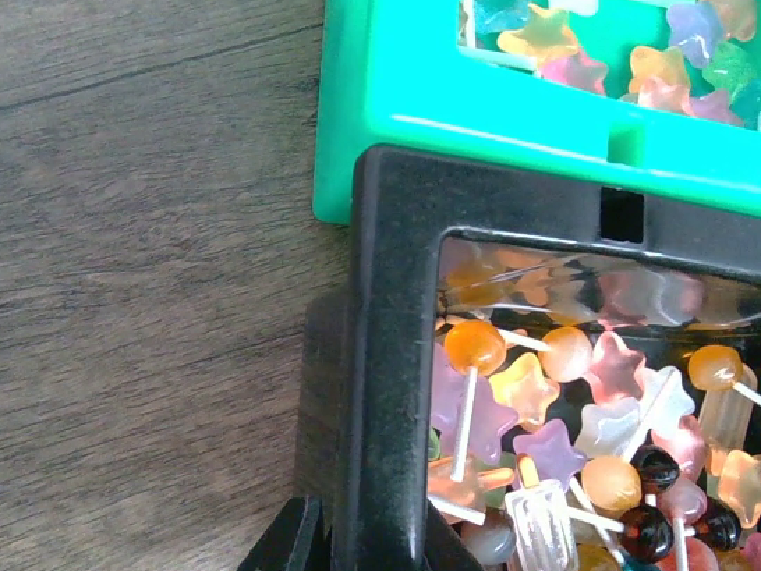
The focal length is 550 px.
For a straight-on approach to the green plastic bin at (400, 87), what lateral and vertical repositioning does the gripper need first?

right by 0.2 in, then up by 2.8 in

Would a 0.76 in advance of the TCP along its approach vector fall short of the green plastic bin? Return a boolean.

false

